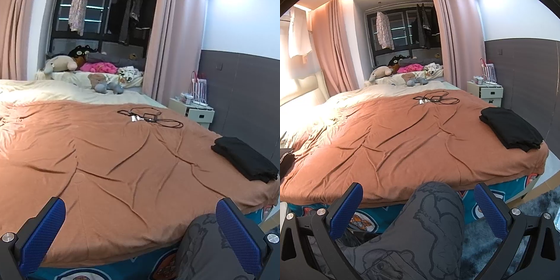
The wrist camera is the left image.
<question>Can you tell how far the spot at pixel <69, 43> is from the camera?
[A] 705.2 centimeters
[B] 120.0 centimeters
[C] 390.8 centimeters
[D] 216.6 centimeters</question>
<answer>D</answer>
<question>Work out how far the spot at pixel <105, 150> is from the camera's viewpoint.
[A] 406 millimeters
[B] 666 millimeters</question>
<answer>B</answer>
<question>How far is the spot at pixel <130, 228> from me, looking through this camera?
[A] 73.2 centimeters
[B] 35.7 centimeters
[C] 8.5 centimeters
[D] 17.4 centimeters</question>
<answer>B</answer>
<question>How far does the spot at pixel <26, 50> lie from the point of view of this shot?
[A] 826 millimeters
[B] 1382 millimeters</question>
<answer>B</answer>
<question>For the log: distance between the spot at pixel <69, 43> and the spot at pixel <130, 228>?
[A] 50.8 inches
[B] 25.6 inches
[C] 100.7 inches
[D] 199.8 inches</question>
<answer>C</answer>
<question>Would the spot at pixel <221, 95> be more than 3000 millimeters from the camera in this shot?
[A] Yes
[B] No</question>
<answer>B</answer>
